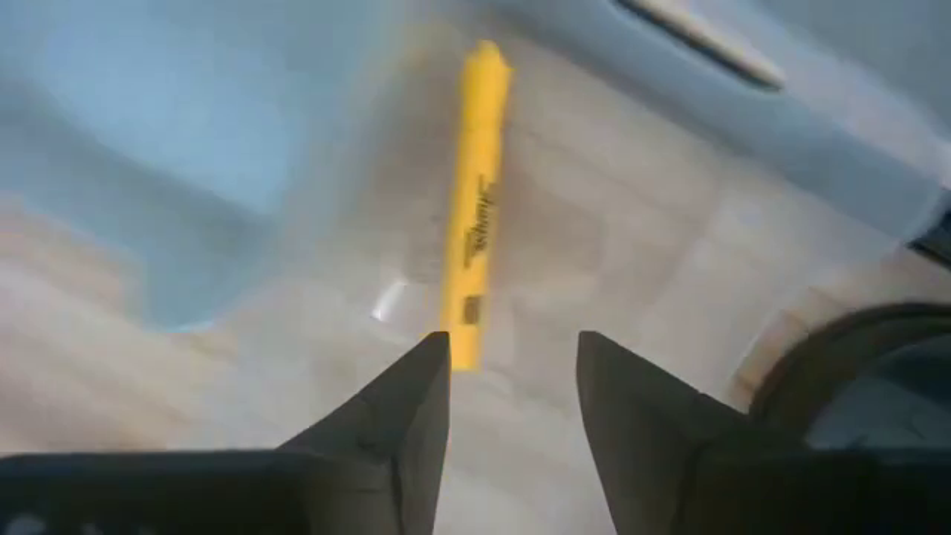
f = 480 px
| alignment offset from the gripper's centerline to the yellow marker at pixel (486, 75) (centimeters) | left by 0.6 and up by 6.1 |
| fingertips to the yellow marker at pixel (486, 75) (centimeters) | 10.3 |
